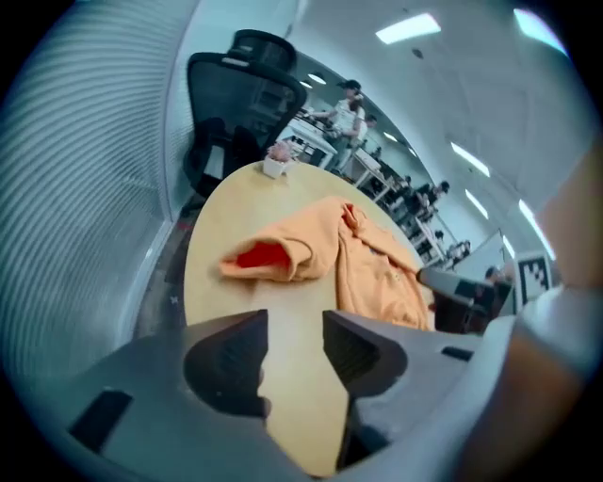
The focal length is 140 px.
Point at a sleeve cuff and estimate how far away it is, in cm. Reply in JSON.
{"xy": [268, 257], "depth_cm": 17.5}
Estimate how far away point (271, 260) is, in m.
0.17
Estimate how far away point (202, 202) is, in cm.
90.4
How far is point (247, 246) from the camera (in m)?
0.16
